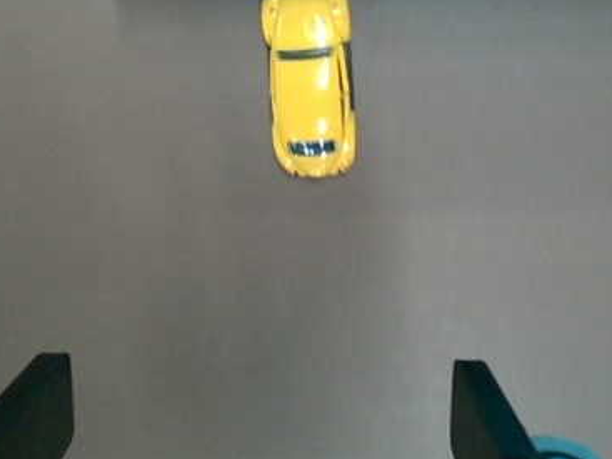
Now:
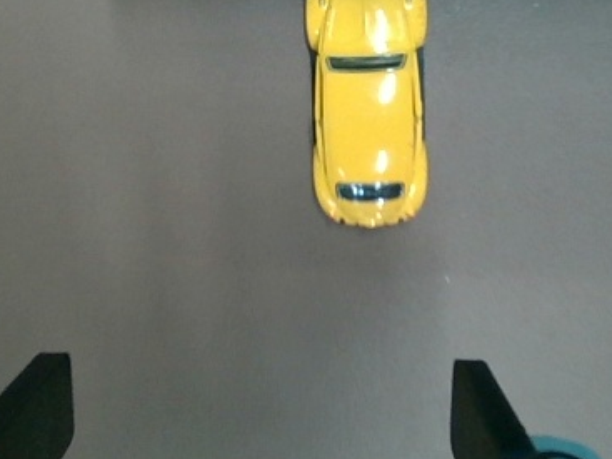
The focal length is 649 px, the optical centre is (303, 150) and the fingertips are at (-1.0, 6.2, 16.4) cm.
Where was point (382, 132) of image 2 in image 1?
[320, 104]
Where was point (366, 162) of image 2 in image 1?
[310, 127]
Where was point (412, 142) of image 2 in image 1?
[341, 110]
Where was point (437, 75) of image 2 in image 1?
[362, 61]
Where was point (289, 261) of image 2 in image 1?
[260, 207]
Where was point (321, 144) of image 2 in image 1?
[276, 115]
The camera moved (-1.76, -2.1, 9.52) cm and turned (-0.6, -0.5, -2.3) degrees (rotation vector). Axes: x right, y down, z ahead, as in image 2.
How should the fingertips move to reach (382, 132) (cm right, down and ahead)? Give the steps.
Same point in image 1: (320, 104)
Lens distortion: small
With the camera's turn undone = (320, 104) rotated by (0.6, 0.5, 2.3) degrees = (328, 98)
Shift in x = 328 - 382 = -54 px
Pixels from centre = 328 - 303 = 25 px
Depth = (focal length * move right - pixels from centre * move ahead) / shift = (649 * (-1.76) - 25 * 9.52) / (-54) = (-1142.24 - 238) / (-54) = -1380.24 / (-54) = 25.6 cm
Right of the camera = (x - centre x) * depth / focal length = (382 - 303) * 25.6 / 649 = 3.1 cm
Down from the camera = (y - centre y) * depth / focal length = (132 - 150) * 25.6 / 649 = -0.7 cm
Offset = (right, down, depth) - fingertips = (3.1, -0.7, 25.6) - (-1.0, 6.2, 16.4) = (4.1, -6.9, 9.2) cm
If I closed now, would that point be between the fingertips? no
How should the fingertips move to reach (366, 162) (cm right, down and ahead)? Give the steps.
Same point in image 1: (310, 127)
Lens distortion: small
With the camera's turn undone = (310, 127) rotated by (0.6, 0.5, 2.3) degrees = (317, 121)
Shift in x = 317 - 366 = -49 px
Pixels from centre = 317 - 303 = 14 px
Depth = (focal length * move right - pixels from centre * move ahead) / shift = (649 * (-1.76) - 14 * 9.52) / (-49) = (-1142.24 - 133.28) / (-49) = -1275.52 / (-49) = 26.0 cm
Right of the camera = (x - centre x) * depth / focal length = (366 - 303) * 26.0 / 649 = 2.5 cm
Down from the camera = (y - centre y) * depth / focal length = (162 - 150) * 26.0 / 649 = 0.5 cm
Offset = (right, down, depth) - fingertips = (2.5, 0.5, 26.0) - (-1.0, 6.2, 16.4) = (3.5, -5.7, 9.6) cm
If I closed now, would that point be between the fingertips? no
